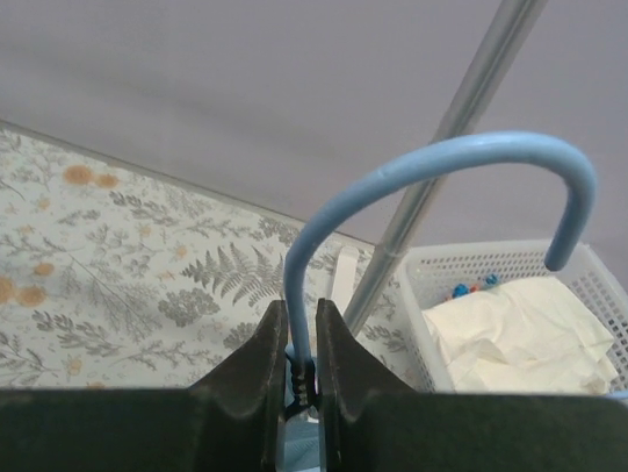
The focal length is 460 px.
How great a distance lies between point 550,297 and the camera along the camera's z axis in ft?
2.214

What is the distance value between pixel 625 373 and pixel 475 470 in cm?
74.7

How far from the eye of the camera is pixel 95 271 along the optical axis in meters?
0.571

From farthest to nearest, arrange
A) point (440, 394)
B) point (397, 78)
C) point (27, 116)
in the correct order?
point (27, 116) > point (397, 78) > point (440, 394)

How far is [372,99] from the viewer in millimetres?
569

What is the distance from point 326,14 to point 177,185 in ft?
1.110

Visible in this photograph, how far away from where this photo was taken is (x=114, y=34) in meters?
0.566

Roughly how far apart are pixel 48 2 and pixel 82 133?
18.7 cm

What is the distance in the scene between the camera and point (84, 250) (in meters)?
0.583

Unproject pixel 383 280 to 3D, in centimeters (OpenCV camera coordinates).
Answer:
(6.1, 4.0, 40.3)

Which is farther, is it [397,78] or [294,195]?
[294,195]

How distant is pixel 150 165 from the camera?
2.323 feet

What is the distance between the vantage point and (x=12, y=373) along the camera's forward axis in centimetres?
47.3

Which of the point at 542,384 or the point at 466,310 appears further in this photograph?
the point at 466,310

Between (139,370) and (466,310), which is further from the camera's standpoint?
(466,310)

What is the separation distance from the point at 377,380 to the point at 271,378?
1.9cm

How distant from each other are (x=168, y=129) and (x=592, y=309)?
2.214ft

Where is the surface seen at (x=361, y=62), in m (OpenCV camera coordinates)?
(0.055, -0.202, 0.538)

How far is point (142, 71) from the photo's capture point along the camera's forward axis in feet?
1.961

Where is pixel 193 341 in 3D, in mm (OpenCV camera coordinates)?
(-147, 128, 548)

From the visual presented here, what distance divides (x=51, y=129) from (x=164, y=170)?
17.8 cm

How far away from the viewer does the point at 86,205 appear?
2.057 feet

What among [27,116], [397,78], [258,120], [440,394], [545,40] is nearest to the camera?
[440,394]
